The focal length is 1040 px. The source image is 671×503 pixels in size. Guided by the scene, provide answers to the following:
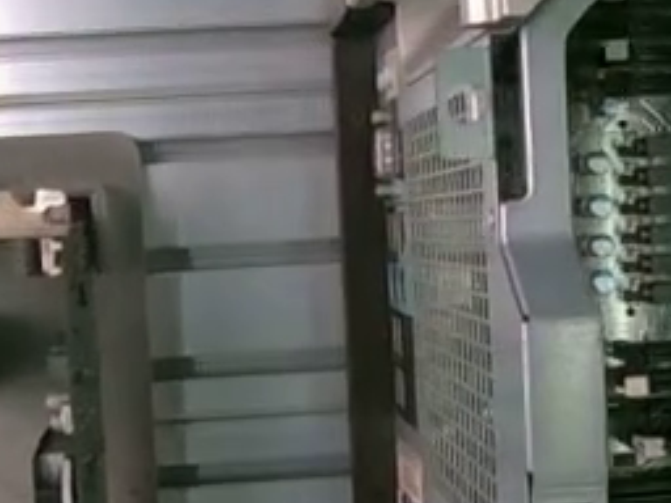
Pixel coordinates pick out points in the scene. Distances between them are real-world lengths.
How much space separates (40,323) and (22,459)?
0.165ft

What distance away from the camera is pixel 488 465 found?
0.251m

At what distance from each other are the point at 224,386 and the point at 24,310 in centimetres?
7.8

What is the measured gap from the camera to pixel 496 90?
23.3 centimetres

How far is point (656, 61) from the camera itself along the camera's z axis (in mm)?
374

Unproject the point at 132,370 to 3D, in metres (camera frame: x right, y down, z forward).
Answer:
(-0.074, 0.043, 0.369)

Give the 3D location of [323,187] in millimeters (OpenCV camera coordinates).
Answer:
(-5, -23, 382)

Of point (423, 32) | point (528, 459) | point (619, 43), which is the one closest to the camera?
point (528, 459)

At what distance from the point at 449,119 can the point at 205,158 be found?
0.163 m

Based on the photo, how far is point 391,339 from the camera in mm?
366

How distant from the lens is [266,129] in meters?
0.379

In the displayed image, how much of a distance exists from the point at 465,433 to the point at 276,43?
17.2 centimetres

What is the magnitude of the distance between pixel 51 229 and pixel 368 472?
0.555 ft

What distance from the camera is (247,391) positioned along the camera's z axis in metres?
0.380

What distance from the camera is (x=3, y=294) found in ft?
1.188

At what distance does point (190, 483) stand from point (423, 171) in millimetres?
153

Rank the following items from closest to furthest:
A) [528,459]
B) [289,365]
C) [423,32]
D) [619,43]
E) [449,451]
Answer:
[528,459]
[449,451]
[423,32]
[619,43]
[289,365]

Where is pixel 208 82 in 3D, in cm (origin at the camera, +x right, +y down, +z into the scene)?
(-4.7, -6.2, 37.6)

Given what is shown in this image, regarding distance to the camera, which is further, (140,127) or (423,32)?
(140,127)

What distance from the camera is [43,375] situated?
365 millimetres

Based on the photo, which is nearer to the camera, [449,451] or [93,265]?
[449,451]

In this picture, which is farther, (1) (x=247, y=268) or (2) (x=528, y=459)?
(1) (x=247, y=268)

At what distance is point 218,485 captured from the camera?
1.244ft
